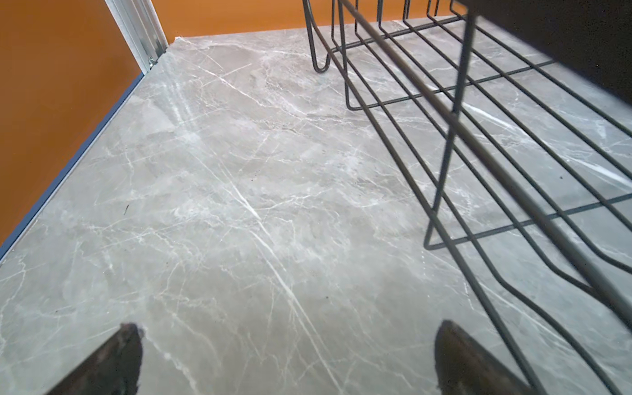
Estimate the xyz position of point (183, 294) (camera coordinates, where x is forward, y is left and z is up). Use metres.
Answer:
(0.186, 0.082, -0.055)

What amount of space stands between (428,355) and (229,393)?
0.100 meters

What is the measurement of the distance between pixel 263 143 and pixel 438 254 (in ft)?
0.511

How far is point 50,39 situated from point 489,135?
0.438 m

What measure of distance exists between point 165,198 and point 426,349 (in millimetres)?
199

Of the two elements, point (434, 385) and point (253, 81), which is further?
point (253, 81)

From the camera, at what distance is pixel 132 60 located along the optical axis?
40.5cm

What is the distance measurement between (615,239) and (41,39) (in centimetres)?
49.7

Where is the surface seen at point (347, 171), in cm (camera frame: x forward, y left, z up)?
(23.3, -2.3, 2.0)

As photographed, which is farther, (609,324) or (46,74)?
(46,74)

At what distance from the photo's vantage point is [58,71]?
11.87 inches

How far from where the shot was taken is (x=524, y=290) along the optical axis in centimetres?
17.6

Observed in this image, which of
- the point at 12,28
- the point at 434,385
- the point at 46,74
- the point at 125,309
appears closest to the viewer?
the point at 434,385

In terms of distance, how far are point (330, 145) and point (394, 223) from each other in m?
0.083

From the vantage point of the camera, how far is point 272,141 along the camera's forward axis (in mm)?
260

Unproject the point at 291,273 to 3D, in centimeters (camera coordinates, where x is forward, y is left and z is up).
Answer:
(18.9, 1.6, -4.2)

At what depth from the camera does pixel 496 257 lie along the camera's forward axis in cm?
18.7

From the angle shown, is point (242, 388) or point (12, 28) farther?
point (12, 28)

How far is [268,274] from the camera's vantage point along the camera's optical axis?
0.624 ft

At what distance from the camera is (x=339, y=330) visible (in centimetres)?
16.9

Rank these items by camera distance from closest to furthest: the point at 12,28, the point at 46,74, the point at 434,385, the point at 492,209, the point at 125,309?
the point at 434,385, the point at 125,309, the point at 492,209, the point at 12,28, the point at 46,74

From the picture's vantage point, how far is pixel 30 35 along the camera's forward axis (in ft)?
0.883

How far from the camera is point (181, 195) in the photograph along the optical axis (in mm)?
232
